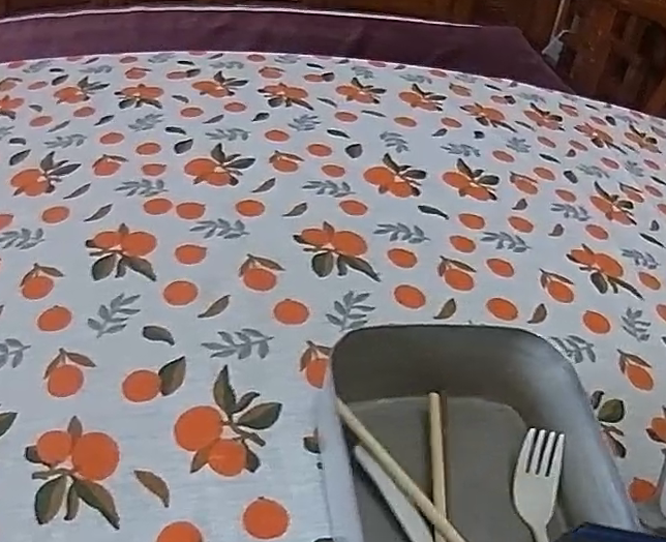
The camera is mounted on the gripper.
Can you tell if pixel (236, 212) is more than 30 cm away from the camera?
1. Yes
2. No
1

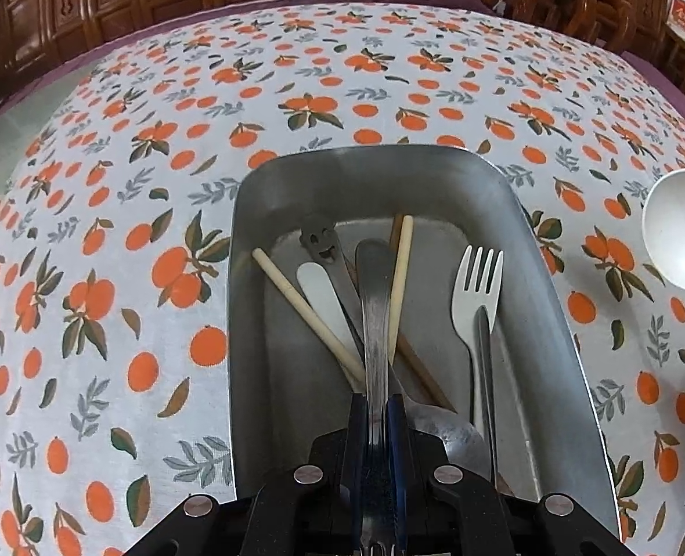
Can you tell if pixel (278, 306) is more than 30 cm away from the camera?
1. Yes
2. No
2

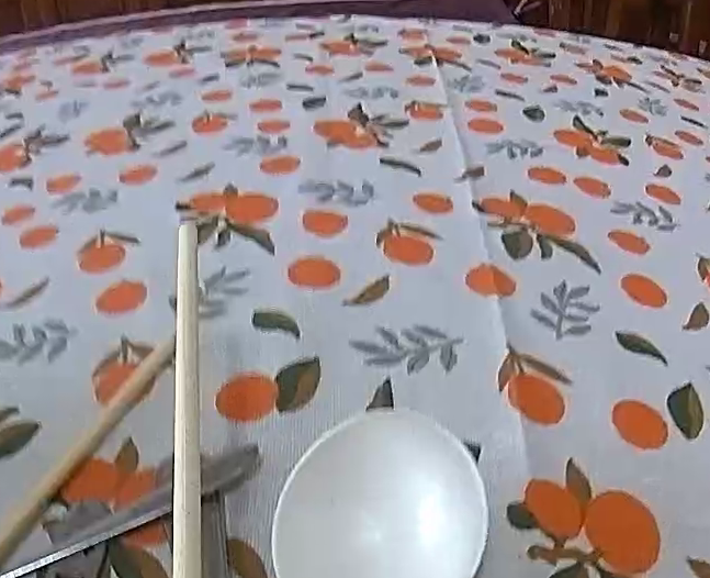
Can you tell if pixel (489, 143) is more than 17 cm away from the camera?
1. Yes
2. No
1

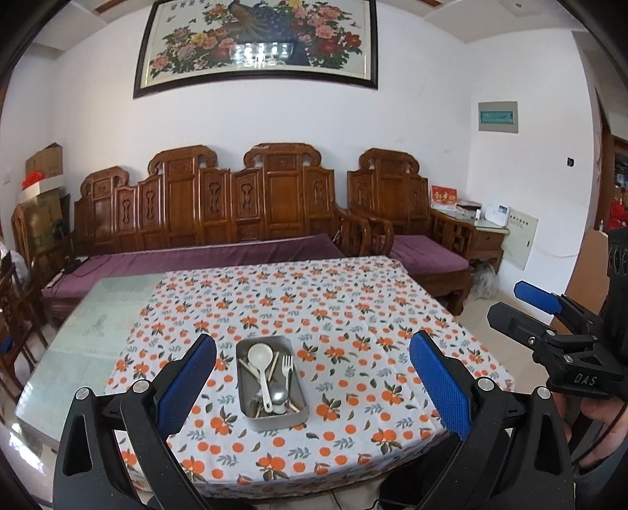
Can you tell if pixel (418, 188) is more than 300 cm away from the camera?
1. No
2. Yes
1

